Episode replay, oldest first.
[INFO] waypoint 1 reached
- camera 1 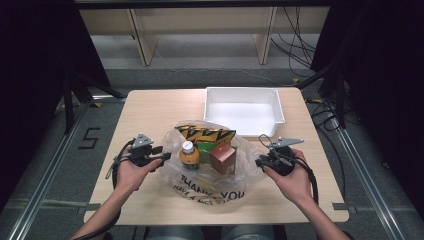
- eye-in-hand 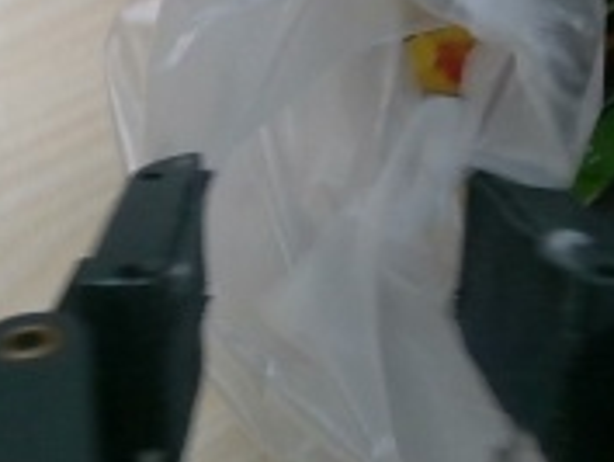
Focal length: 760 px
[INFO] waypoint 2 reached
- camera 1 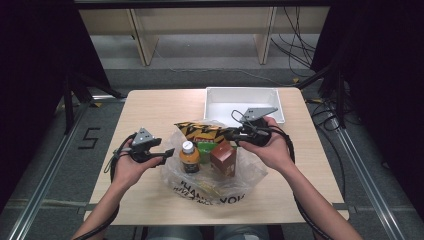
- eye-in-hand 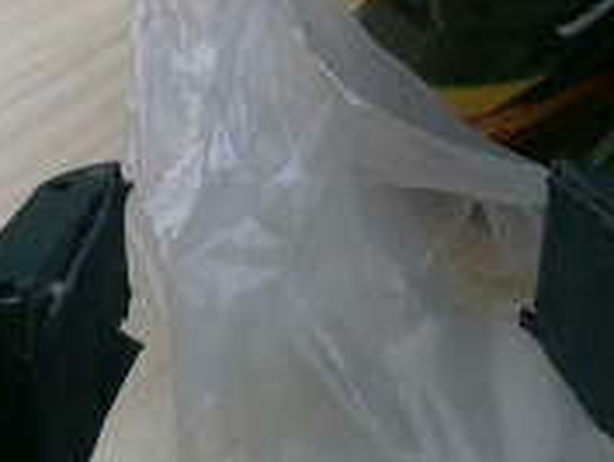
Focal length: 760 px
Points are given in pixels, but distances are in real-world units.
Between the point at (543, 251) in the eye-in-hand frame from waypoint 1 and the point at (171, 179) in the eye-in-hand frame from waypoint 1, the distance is 0.048m.
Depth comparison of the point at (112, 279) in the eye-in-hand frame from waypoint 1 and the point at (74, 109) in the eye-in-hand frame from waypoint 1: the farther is the point at (74, 109) in the eye-in-hand frame from waypoint 1.
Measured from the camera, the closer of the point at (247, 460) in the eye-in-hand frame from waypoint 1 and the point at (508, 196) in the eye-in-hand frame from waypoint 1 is the point at (508, 196) in the eye-in-hand frame from waypoint 1.
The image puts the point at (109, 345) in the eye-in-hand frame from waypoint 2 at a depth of 0.092m.
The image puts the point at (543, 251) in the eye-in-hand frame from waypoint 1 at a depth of 0.081m.
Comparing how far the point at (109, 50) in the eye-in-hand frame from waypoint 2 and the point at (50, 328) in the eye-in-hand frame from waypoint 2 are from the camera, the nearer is the point at (50, 328) in the eye-in-hand frame from waypoint 2.
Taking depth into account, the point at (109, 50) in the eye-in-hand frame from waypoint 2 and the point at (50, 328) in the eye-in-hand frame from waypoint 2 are 0.214m apart.
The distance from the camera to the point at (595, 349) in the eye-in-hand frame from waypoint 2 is 0.089m.
